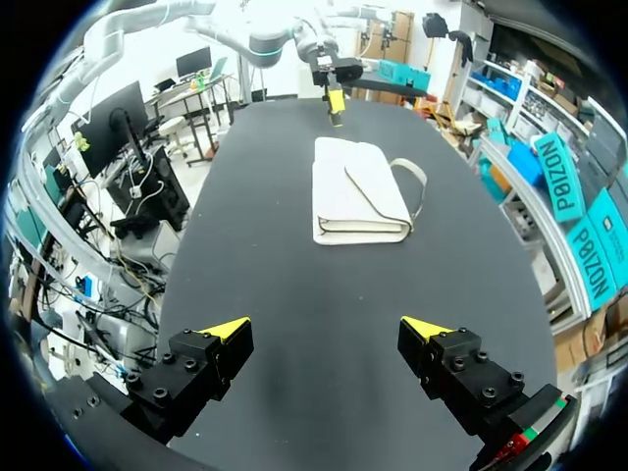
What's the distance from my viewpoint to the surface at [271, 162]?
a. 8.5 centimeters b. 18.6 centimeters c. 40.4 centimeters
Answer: c. 40.4 centimeters
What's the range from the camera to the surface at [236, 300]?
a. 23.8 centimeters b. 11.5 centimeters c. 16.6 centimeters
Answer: a. 23.8 centimeters
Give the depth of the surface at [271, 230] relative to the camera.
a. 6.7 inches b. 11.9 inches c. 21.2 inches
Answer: b. 11.9 inches
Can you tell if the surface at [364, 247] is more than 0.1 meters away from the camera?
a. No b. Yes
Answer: b. Yes
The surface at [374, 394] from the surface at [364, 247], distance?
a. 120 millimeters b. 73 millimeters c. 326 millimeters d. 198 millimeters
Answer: d. 198 millimeters
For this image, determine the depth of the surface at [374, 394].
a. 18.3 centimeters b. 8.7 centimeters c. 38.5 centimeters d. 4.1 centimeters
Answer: a. 18.3 centimeters
